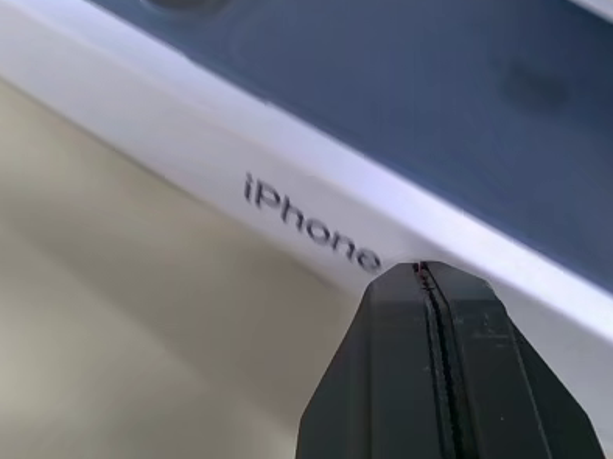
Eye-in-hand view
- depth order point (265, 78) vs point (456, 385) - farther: point (265, 78)
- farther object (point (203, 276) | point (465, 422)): point (203, 276)
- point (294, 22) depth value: 4.4 in
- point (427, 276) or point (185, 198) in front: point (427, 276)
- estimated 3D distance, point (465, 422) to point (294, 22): 3.1 in
